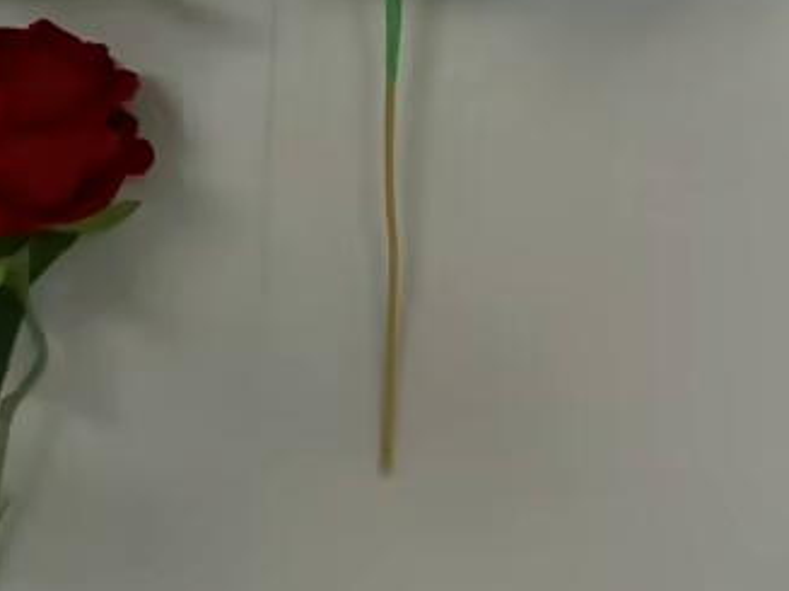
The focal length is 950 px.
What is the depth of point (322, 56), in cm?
31.0
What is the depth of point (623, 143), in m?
0.283
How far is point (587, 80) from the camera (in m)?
0.283
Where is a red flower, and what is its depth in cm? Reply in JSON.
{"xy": [44, 126], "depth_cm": 29.1}
